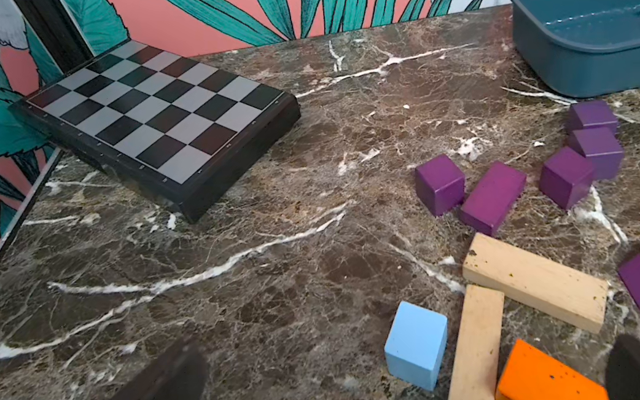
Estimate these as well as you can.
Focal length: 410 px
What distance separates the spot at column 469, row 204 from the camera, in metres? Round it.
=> Roughly 0.31 m.
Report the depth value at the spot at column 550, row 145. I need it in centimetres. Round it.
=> Roughly 34 cm.
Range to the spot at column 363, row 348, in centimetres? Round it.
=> Roughly 28 cm.
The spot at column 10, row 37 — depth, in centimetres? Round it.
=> Roughly 51 cm.
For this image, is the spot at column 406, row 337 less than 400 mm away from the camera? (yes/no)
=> Yes.
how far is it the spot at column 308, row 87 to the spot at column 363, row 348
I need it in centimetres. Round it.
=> Roughly 28 cm.
